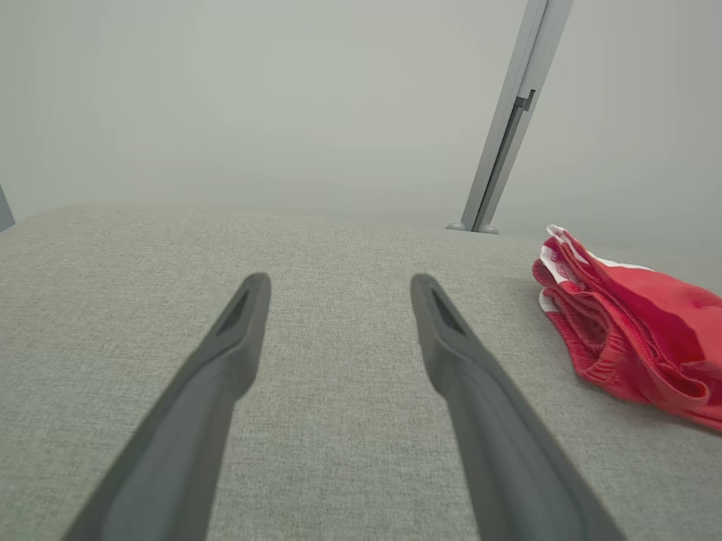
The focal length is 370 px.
[request] Is the surface at x=191, y=288 less than 0.5 metres away from where the picture was taken?
[reply] yes
[request] Quick one: depth of the surface at x=318, y=422? Report lengths in meters.
[reply] 0.211 metres
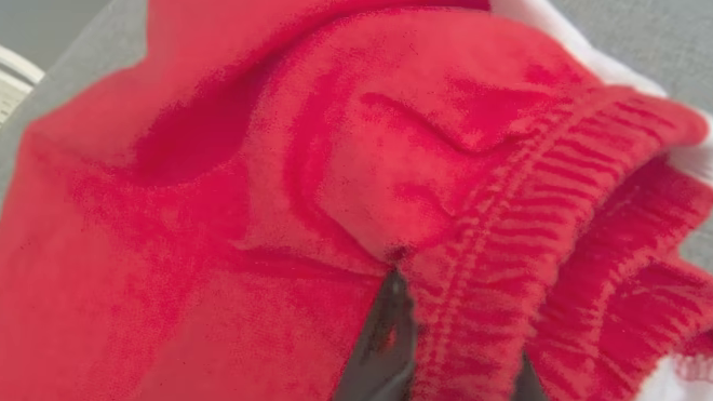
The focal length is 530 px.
[request] Is the surface at x=71, y=223 less than 0.38 metres away from where the picture was taken?
[reply] yes
[request] Quick one: depth of the garment seen at x=192, y=306? Report lengths in meters.
[reply] 0.148 metres
